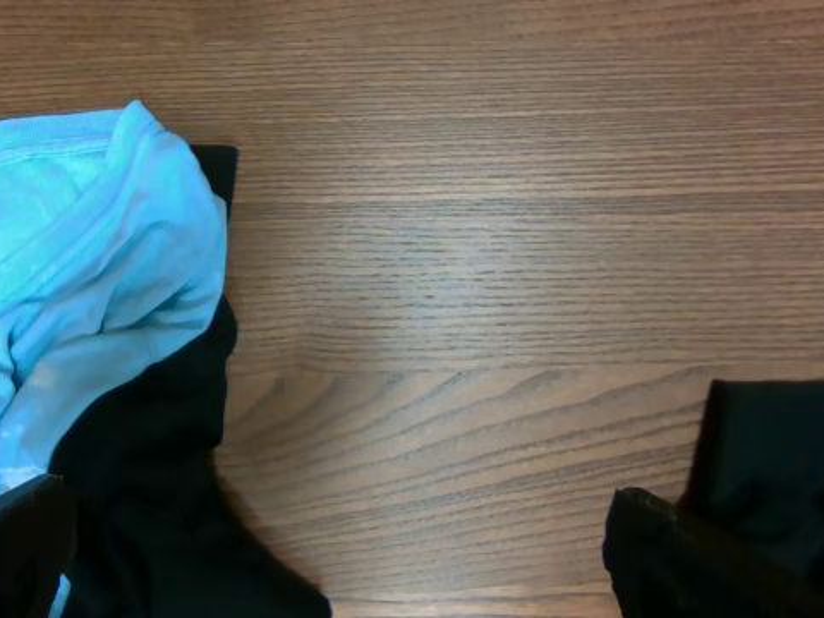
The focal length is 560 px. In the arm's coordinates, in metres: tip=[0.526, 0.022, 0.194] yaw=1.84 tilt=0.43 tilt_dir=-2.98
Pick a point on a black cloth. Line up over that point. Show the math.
Black cloth: pixel (790, 479)
Spot straight below the gripper: (323, 365)
Error right in the picture ≈ 0.245 m
Error up in the picture ≈ -0.057 m
Picture right, in the arm's axes = (cos(yaw), sin(yaw)) = (cos(1.84), sin(1.84)) = (-0.266, 0.964)
Picture up, in the arm's axes = (-sin(yaw), cos(yaw)) = (-0.964, -0.266)
Move = error right * picture right + error up * picture up = 0.245 * (-0.266, 0.964) + (-0.057) * (-0.964, -0.266) = (-0.010, 0.251) m
New position = tip + move = (0.526, 0.022) + (-0.010, 0.251) = (0.516, 0.273) m
Length of the move = sqrt((-0.010)^2 + 0.251^2) = 0.251 m
Lined up already (within 0.02 m)? 0.251 >= 0.02, so no
